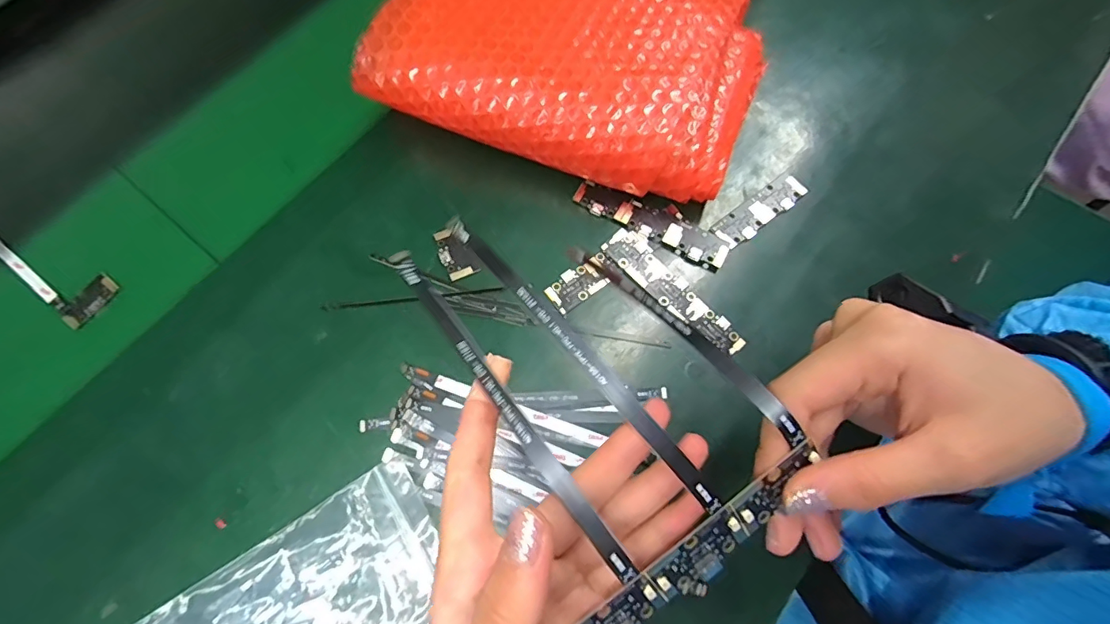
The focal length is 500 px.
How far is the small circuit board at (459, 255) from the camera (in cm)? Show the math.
Edges: (442, 229), (468, 276)
Physical span: about 3.6 cm
Span in the image = sqrt((468 - 442)^2 + (276 - 229)^2) = 54 px
Depth = focal length * physical span / span in the image = 500 * 3.6 / 54 = 33.3 cm
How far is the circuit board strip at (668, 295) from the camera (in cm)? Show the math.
Edges: (608, 239), (745, 345)
Physical span: about 11.2 cm
Span in the image = sqrt((745 - 608)^2 + (345 - 239)^2) = 173 px
Depth = focal length * physical span / span in the image = 500 * 11.2 / 173 = 32.4 cm
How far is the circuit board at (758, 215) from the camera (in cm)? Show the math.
Edges: (721, 239), (798, 180)
Physical span: about 6.7 cm
Span in the image = sqrt((798 - 721)^2 + (239 - 180)^2) = 97 px
Depth = focal length * physical span / span in the image = 500 * 6.7 / 97 = 34.5 cm
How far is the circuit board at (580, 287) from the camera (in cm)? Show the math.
Edges: (548, 299), (605, 257)
Physical span: about 4.6 cm
Span in the image = sqrt((605 - 548)^2 + (299 - 257)^2) = 71 px
Depth = focal length * physical span / span in the image = 500 * 4.6 / 71 = 32.4 cm
